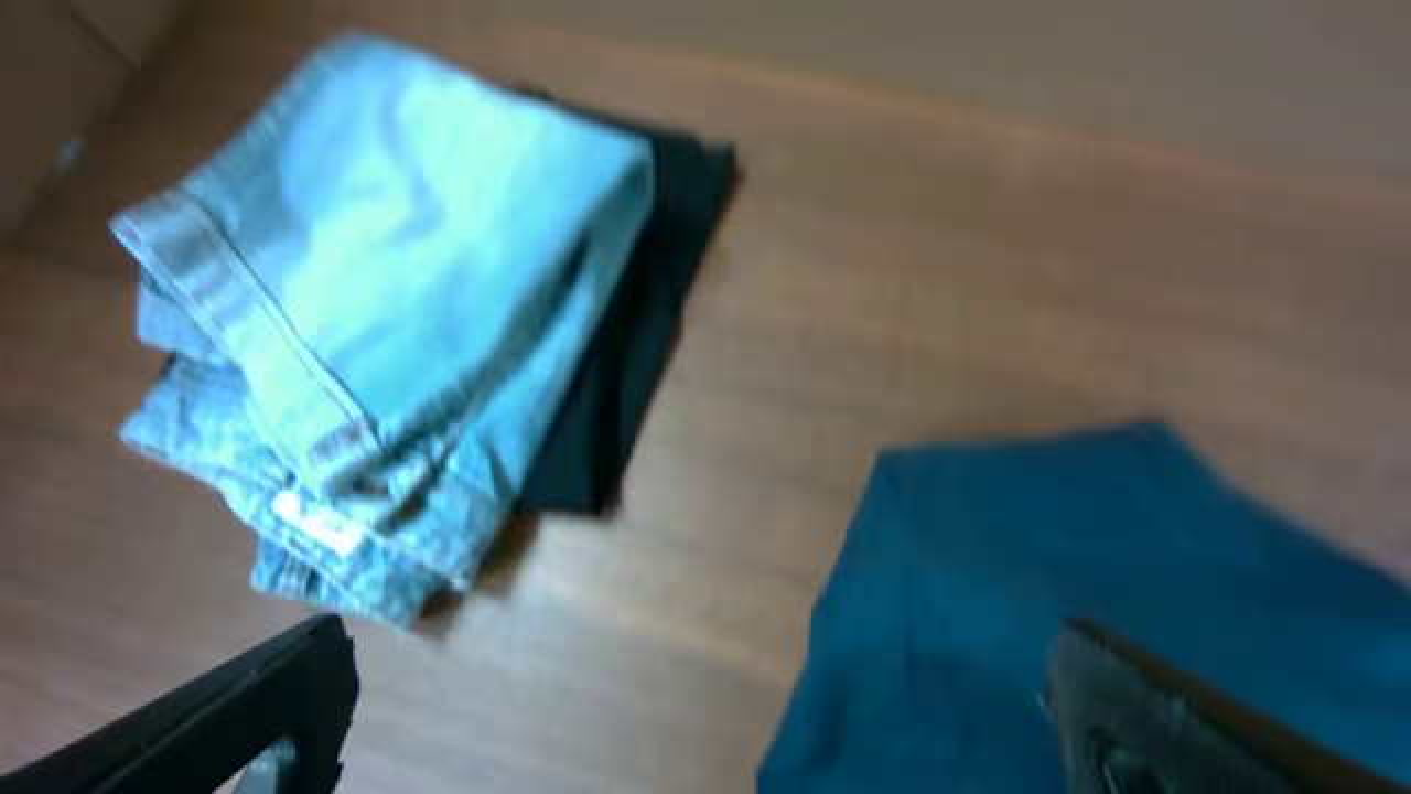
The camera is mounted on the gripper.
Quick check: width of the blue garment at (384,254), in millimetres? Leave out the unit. 238
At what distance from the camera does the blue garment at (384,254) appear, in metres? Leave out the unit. 0.381
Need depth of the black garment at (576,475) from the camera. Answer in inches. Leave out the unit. 14.6
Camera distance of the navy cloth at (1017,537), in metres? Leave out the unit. 0.353
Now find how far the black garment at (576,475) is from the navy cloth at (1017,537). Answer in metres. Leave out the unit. 0.224
